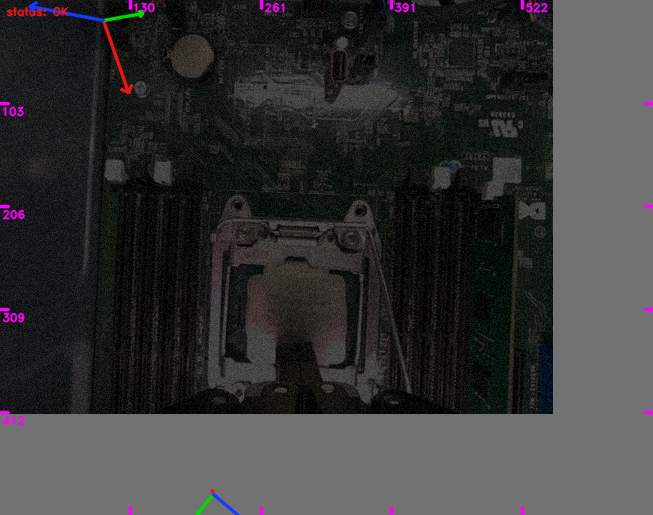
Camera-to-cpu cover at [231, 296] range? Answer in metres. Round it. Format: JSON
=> {"estimate_m": 0.17}
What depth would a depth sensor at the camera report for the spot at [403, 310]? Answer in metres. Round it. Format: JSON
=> {"estimate_m": 0.16}
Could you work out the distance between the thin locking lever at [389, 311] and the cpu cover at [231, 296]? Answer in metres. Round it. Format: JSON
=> {"estimate_m": 0.07}
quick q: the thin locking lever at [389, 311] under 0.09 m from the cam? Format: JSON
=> {"estimate": false}
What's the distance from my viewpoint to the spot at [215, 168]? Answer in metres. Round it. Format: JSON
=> {"estimate_m": 0.17}
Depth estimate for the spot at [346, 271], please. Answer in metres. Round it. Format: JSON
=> {"estimate_m": 0.16}
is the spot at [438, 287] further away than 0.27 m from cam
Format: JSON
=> {"estimate": false}
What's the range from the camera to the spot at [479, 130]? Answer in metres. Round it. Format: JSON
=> {"estimate_m": 0.17}
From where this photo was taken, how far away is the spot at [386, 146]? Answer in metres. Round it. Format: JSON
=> {"estimate_m": 0.17}
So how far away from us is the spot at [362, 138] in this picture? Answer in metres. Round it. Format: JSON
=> {"estimate_m": 0.17}
